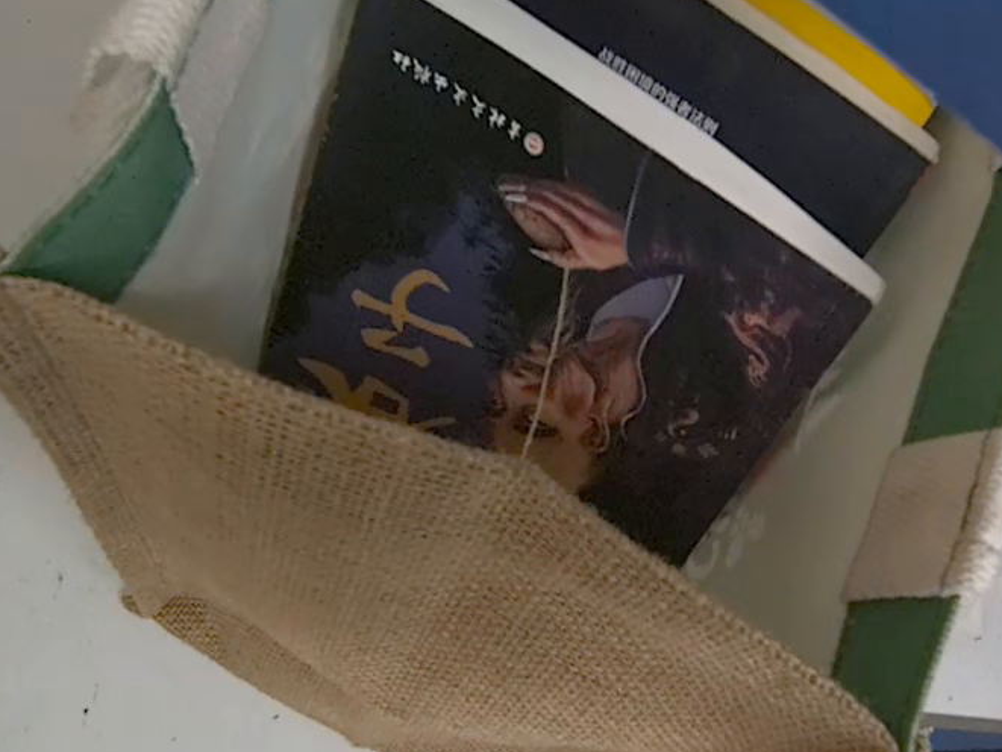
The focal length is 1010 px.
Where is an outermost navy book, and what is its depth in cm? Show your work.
Pixel: (555, 287)
Opposite edges: (320, 141), (770, 447)
Apparent span = sqrt((770 - 320)**2 + (447 - 141)**2) = 544 px
Physical span ~ 14.0 cm
Depth = focal length * physical span / apparent span = 1010 * 14.0 / 544 = 26.0 cm
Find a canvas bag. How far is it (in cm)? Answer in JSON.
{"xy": [373, 564], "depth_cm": 20.9}
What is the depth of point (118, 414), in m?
0.186
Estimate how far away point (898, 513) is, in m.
0.228
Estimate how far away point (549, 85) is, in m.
0.233
